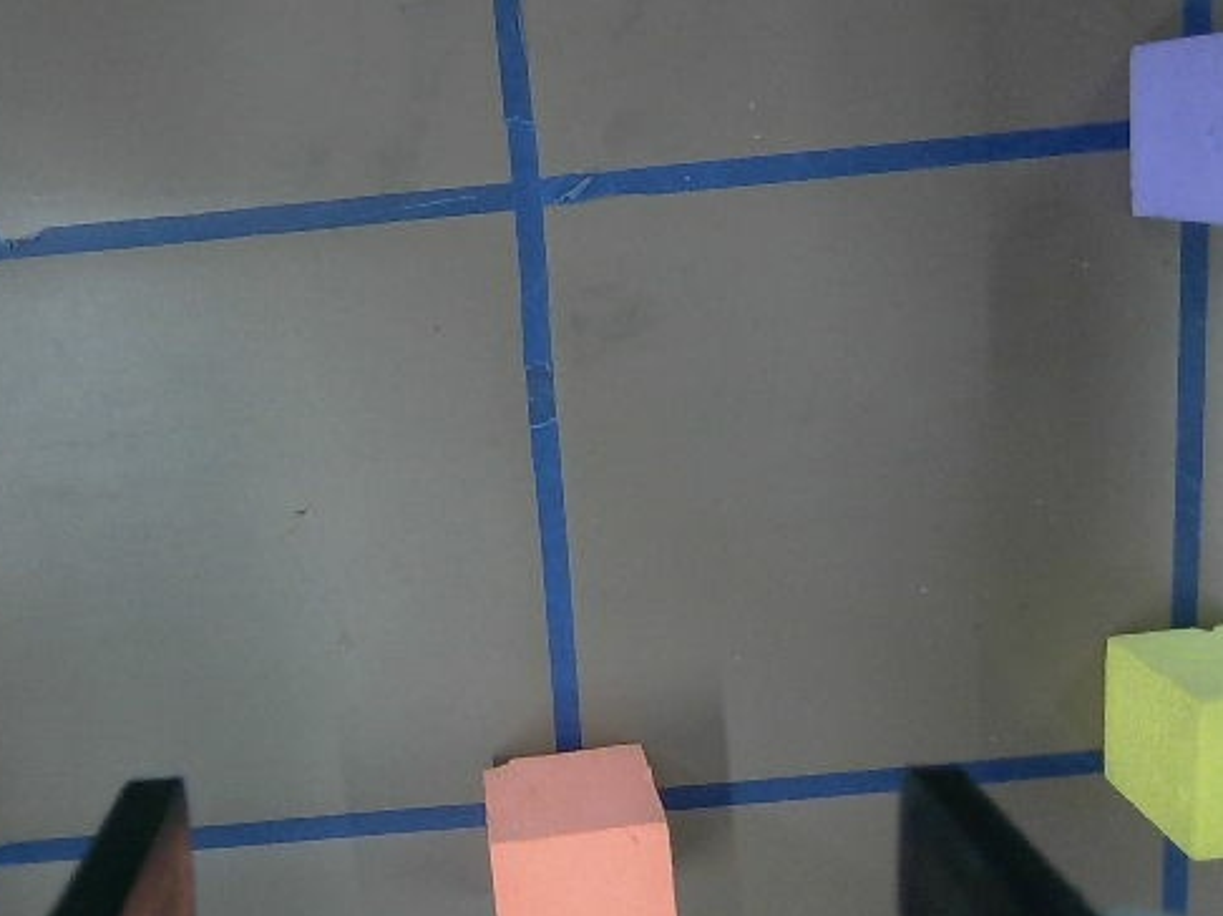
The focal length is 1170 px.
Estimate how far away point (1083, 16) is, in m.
0.404
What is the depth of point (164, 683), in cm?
45.0
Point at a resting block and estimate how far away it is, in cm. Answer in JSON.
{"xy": [582, 869], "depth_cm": 39.9}
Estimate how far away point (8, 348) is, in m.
0.427
